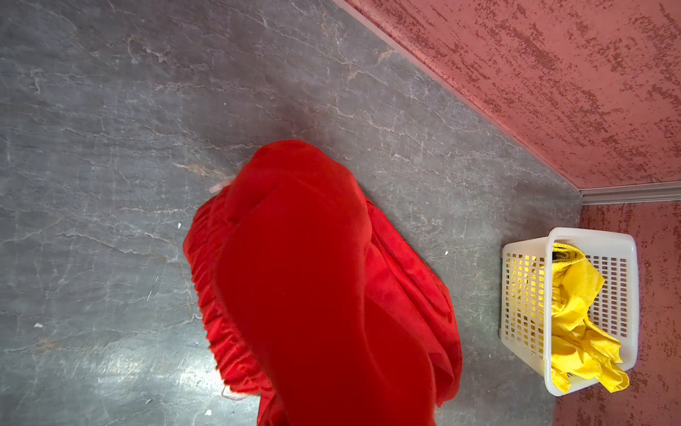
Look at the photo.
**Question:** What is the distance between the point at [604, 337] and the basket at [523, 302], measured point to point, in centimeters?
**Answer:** 22.0 cm

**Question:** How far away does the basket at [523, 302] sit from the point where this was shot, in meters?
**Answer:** 0.447 m

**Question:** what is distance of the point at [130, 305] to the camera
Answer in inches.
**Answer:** 10.2 in

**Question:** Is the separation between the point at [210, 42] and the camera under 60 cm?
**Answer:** yes

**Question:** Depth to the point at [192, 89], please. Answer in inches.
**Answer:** 11.4 in

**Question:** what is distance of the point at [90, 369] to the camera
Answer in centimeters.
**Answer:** 24.6 cm

